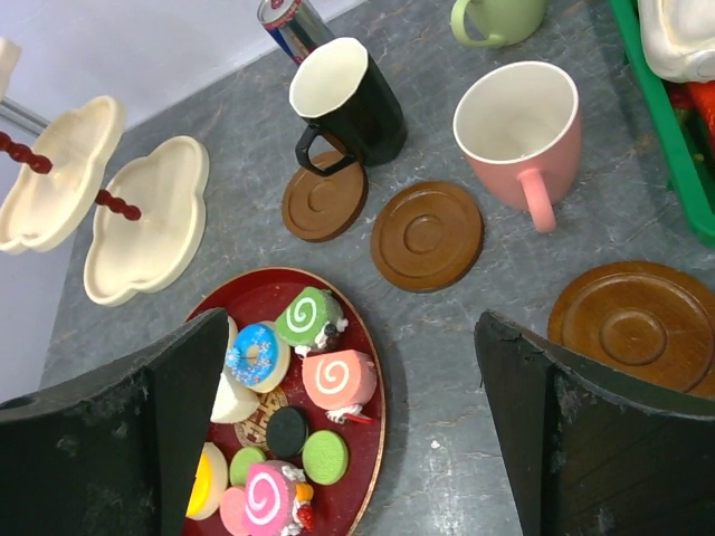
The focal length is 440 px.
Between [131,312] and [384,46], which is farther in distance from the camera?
[131,312]

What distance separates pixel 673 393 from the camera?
8.0 centimetres

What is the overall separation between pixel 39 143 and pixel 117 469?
0.712m

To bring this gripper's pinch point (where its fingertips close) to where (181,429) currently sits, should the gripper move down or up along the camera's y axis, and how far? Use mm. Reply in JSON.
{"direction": "down", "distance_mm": 23}

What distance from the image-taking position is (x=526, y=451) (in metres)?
0.107

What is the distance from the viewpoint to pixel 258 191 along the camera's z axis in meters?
0.561

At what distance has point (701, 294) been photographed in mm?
286

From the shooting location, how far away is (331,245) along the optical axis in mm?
472

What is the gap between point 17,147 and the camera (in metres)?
0.516

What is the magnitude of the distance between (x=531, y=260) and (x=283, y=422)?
0.871 feet

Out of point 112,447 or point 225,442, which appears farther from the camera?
point 225,442

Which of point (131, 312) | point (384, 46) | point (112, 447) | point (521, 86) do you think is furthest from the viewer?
point (131, 312)

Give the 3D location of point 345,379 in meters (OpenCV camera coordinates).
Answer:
(-0.008, 0.092, 0.367)

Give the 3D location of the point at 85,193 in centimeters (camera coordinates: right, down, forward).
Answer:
(-30.3, -8.5, 48.7)

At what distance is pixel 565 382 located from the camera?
8.7 cm

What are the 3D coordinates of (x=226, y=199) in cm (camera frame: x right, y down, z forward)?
(-17.5, -9.5, 59.1)

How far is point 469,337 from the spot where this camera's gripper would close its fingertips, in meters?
0.241

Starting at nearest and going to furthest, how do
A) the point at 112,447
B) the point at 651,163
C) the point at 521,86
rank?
1. the point at 112,447
2. the point at 521,86
3. the point at 651,163

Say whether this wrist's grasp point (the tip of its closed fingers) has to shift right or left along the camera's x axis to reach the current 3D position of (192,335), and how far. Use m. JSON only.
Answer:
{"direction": "left", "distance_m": 0.042}

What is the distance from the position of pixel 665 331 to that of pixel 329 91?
0.320 meters

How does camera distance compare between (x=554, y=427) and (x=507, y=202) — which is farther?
(x=507, y=202)

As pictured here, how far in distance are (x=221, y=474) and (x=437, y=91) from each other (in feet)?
1.478

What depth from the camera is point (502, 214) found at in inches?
15.23

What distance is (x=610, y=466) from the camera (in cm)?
7.2

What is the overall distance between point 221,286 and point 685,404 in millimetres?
472

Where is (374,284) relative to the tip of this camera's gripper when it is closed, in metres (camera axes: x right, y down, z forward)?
(0.021, -0.003, 0.280)

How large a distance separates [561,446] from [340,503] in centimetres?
32.7
